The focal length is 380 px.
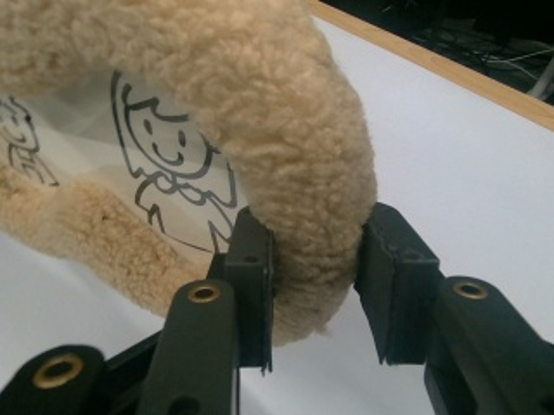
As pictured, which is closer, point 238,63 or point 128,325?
point 238,63

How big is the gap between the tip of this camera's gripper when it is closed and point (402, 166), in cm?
19.6

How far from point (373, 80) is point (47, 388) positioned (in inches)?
14.16

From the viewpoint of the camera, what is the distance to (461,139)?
1.013ft

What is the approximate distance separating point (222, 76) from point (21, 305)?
0.200m

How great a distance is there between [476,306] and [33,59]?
0.364 feet

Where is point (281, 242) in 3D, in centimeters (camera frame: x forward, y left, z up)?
(9.0, -0.1, -0.8)

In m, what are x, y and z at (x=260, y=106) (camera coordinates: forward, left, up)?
(0.074, 0.003, 0.020)

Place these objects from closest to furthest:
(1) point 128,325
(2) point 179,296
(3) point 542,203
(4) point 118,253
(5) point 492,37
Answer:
(2) point 179,296 → (4) point 118,253 → (1) point 128,325 → (3) point 542,203 → (5) point 492,37

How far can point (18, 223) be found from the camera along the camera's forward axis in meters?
0.175

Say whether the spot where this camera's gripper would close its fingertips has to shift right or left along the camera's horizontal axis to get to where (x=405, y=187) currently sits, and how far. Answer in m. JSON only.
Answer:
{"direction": "right", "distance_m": 0.083}

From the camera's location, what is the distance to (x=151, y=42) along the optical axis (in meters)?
0.074

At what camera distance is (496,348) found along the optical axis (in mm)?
56

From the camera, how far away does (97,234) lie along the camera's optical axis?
0.494ft

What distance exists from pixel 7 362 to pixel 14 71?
0.522 ft

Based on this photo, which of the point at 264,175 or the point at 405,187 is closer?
the point at 264,175

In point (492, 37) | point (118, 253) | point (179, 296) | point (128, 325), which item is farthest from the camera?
point (492, 37)

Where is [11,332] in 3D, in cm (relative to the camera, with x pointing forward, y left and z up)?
(19.6, 13.8, -6.5)

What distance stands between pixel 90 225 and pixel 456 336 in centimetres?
13.8

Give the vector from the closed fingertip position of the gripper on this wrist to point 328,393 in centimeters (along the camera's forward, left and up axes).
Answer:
(7.2, -1.5, -8.5)

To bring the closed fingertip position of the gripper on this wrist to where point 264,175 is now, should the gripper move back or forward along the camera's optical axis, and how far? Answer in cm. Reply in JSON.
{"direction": "back", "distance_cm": 3.1}

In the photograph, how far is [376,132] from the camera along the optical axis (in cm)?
30.9

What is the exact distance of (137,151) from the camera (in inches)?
5.03

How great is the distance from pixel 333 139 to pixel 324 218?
18 mm

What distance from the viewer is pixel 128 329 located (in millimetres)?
200

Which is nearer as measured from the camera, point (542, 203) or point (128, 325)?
point (128, 325)

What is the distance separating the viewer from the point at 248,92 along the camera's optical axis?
0.240 feet
